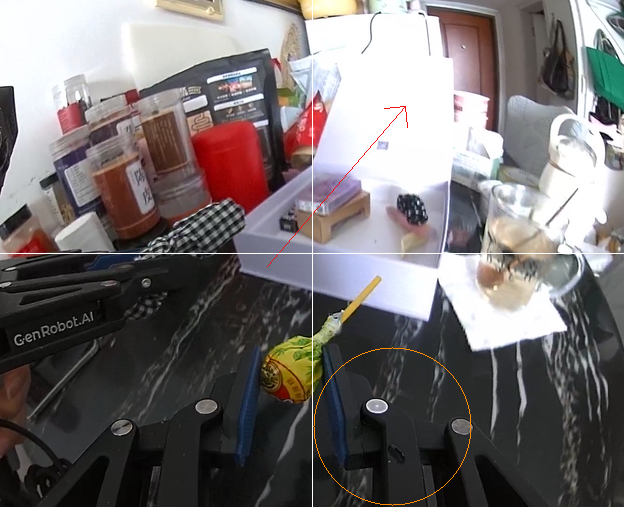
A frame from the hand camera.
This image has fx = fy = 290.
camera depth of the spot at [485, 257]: 9.8 inches.
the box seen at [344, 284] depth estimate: 11.0 inches.
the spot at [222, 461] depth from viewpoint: 2.2 inches.
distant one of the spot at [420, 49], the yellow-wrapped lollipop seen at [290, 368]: The spot at [420, 49].
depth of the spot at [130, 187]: 10.2 inches.
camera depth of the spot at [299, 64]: 24.8 inches.
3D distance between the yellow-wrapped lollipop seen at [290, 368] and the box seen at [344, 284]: 7.1 inches.
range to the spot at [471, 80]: 110.4 inches.
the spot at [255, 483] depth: 5.8 inches.
